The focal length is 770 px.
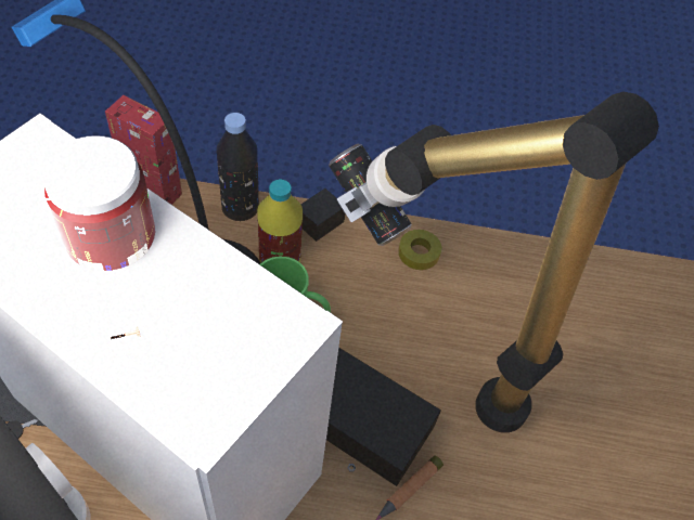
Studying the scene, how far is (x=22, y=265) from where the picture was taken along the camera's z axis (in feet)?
2.280

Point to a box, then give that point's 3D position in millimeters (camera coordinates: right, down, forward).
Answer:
(146, 145), at (-299, -171, 1131)

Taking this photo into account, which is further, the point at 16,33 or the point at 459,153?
the point at 16,33

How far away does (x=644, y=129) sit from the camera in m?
0.664

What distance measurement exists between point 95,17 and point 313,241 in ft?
6.208

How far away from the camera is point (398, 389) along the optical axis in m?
1.029

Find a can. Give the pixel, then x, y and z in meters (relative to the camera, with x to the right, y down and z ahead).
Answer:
(380,215), at (0.043, -0.059, 1.011)

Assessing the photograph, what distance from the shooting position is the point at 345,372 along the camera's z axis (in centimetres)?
103.7

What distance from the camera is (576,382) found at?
1122 millimetres

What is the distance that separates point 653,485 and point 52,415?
0.782 metres

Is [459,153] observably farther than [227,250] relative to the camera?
Yes

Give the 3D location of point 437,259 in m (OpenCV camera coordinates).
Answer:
(0.142, -0.001, 1.214)

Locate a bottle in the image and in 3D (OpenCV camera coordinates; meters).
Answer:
(238, 170), at (-0.164, -0.134, 1.144)

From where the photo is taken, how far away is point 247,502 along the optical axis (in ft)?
2.497

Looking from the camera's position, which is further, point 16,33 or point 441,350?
point 441,350

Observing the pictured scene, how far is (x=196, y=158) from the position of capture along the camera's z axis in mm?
2354

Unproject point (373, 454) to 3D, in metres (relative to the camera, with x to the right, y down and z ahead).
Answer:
(0.034, 0.248, 0.981)

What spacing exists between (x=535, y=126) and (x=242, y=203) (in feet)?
1.958

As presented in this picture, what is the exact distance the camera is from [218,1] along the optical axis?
2801 millimetres

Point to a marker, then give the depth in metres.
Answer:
(411, 486), 0.996 metres

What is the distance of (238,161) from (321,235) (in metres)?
0.190
